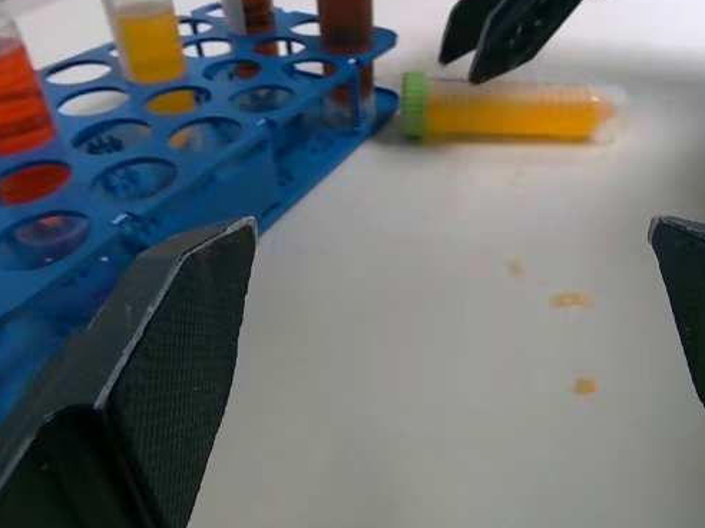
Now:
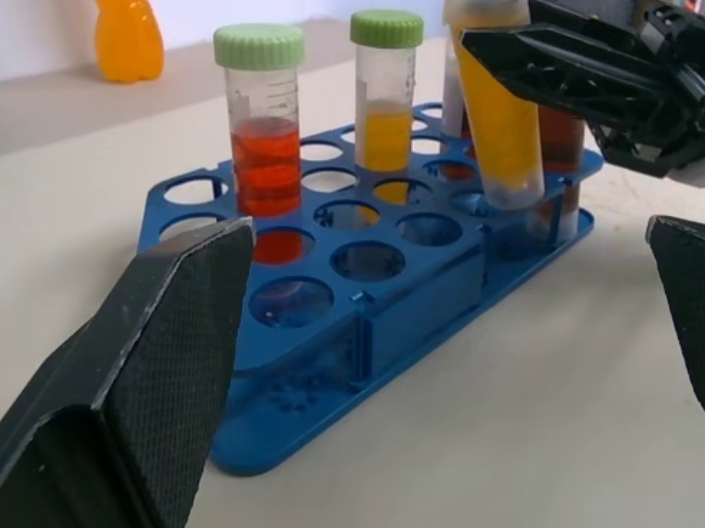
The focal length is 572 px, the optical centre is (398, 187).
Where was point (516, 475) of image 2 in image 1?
[324, 357]
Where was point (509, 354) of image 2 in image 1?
[316, 244]
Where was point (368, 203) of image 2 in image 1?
[138, 119]
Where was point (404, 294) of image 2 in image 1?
[180, 206]
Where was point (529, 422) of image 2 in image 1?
[336, 305]
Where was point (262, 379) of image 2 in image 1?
[43, 330]
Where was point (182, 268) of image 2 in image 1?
on the gripper
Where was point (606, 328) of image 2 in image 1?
[411, 200]
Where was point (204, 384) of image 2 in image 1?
on the gripper
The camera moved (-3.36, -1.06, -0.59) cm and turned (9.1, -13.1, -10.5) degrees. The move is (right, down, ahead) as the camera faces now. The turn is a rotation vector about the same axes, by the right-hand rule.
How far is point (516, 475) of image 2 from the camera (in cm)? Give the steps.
In image 1: (324, 357)
Lens distortion: small
Corrected for the turn = (324, 357) rotated by (-9.1, 13.1, 10.5) degrees = (414, 454)
Disparity in x = 414 − 516 = -102 px
Pixels from centre = 414 − 398 = 16 px
Depth = (focal length × move right − pixels from centre × move ahead) ÷ disparity = (572 × (-3.36) − 16 × (-0.59)) ÷ (-102) = (-1921.92 − (-9.44)) ÷ (-102) = -1912.48 ÷ (-102) = 18.7 cm
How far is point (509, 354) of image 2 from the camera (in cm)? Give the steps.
In image 1: (316, 244)
Lens distortion: small
Corrected for the turn = (316, 244) rotated by (-9.1, 13.1, 10.5) degrees = (429, 333)
Disparity in x = 429 − 509 = -80 px
Pixels from centre = 429 − 398 = 31 px
Depth = (focal length × move right − pixels from centre × move ahead) ÷ disparity = (572 × (-3.36) − 31 × (-0.59)) ÷ (-80) = (-1921.92 − (-18.29)) ÷ (-80) = -1903.63 ÷ (-80) = 23.8 cm
